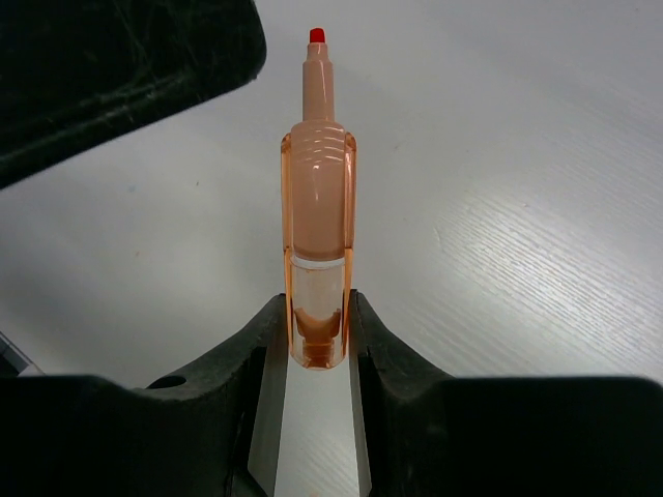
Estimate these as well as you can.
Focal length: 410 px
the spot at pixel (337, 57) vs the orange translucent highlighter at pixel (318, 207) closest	The orange translucent highlighter at pixel (318, 207)
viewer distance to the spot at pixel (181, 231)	27.4 centimetres
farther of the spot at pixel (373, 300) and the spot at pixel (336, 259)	The spot at pixel (373, 300)
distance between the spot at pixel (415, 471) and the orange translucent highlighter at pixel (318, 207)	10.3 centimetres
